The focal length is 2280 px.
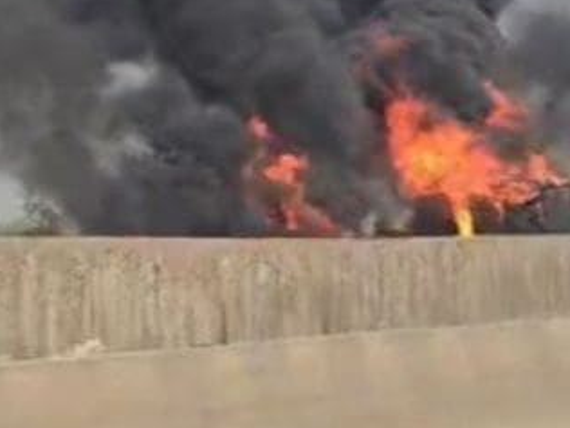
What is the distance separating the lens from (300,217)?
33.7 meters

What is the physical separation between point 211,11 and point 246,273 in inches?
613

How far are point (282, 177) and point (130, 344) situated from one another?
688 inches

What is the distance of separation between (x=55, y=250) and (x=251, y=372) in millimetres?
2475

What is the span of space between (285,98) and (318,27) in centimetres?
164

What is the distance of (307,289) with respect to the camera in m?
17.9

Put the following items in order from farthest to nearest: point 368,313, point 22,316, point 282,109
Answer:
point 282,109, point 368,313, point 22,316

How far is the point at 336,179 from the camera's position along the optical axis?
110 ft

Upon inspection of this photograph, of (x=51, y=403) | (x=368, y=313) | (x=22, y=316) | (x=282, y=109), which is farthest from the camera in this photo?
(x=282, y=109)

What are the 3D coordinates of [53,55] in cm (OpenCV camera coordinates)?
(-337, -231, 3305)

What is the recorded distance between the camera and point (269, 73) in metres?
32.6

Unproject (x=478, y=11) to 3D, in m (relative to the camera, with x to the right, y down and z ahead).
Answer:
(3.03, -3.17, 35.88)

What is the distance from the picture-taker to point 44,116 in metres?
33.6

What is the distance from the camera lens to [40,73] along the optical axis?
3342 centimetres

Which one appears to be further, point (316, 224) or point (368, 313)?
point (316, 224)

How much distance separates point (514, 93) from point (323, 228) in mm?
4623

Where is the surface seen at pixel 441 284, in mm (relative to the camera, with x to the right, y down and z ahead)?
(1323, 595, 19621)

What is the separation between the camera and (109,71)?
3272 centimetres

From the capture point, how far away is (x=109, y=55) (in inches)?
1280

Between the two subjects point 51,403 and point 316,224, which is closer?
point 51,403

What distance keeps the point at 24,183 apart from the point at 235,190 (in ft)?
11.6

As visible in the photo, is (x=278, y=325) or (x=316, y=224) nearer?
(x=278, y=325)

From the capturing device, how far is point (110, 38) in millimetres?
32445
